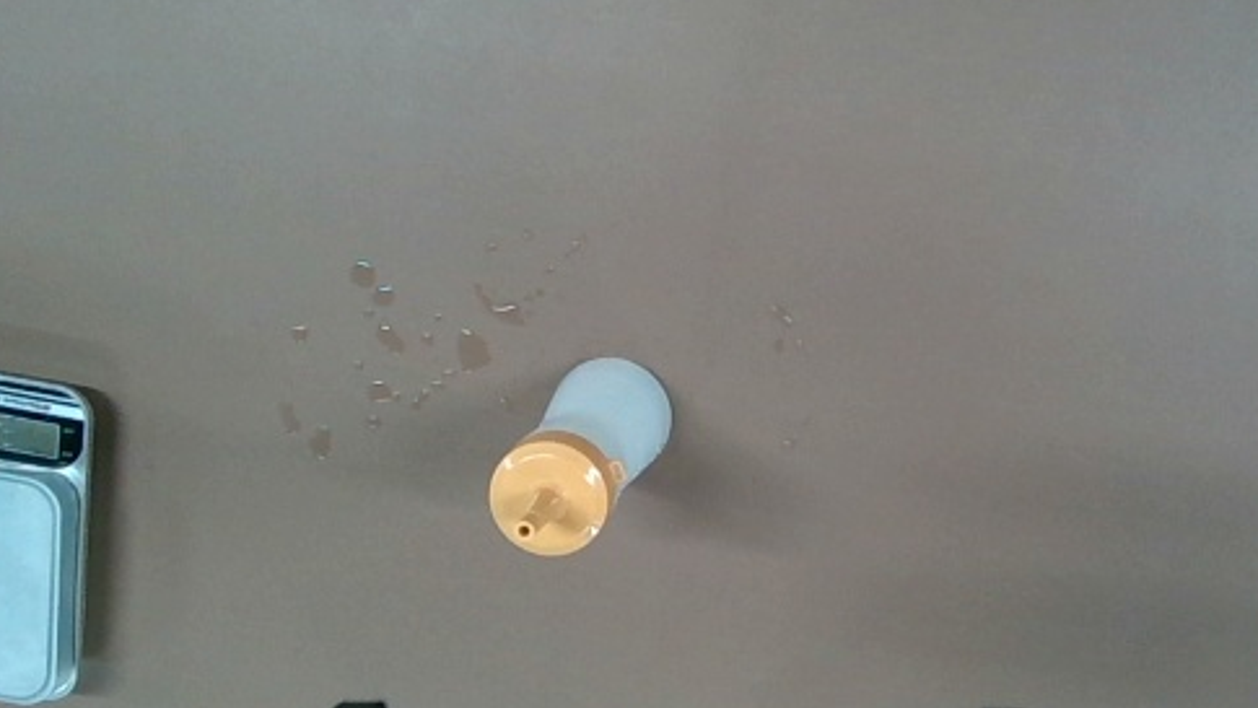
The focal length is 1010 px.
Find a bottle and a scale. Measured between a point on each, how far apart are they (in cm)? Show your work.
Bottle: pixel (605, 426), depth ≈ 49.1 cm
Scale: pixel (6, 439), depth ≈ 59.0 cm
Offset in the image plane ≈ 37.2 cm
Depth offset = 59.0 - 49.1 = 9.9 cm
Straight-line distance = √(offset in the image plane² + depth offset²) = √(37.2² + 9.9²) = 38.5 cm
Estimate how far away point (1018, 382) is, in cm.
58.6
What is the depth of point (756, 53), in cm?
55.7
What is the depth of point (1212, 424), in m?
0.586
